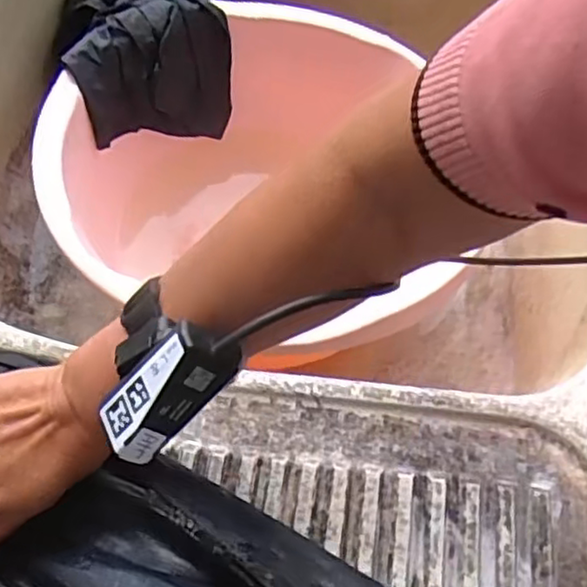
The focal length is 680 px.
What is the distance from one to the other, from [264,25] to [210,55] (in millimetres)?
56

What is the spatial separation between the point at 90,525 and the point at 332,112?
0.456 m

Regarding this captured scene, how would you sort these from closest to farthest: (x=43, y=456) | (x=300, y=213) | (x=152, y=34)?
(x=300, y=213) < (x=43, y=456) < (x=152, y=34)

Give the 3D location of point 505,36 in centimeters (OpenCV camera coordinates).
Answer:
(6.4, -7.8, 21.2)

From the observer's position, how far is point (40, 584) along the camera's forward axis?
35.1 centimetres

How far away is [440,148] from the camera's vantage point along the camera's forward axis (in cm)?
23.6

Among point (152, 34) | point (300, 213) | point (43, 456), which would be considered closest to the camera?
point (300, 213)

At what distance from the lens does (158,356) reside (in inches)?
11.08

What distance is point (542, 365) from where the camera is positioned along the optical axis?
1.586 feet

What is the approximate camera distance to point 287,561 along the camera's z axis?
0.343 m

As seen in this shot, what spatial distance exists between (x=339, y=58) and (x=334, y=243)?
38.6cm

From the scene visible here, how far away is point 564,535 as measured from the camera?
1.201 ft

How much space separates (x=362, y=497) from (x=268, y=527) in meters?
0.059

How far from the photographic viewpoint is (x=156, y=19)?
0.566 metres

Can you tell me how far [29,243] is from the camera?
0.605m

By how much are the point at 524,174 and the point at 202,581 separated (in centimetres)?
25.4

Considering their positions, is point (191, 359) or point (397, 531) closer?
point (191, 359)

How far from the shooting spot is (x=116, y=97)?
22.14 inches

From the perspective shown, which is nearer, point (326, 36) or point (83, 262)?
point (83, 262)

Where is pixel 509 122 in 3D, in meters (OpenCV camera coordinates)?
(0.065, -0.052, 0.211)

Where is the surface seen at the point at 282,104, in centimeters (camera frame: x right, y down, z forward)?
(-1.2, -18.4, 67.3)

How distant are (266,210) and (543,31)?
12.8 cm

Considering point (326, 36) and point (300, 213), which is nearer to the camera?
point (300, 213)
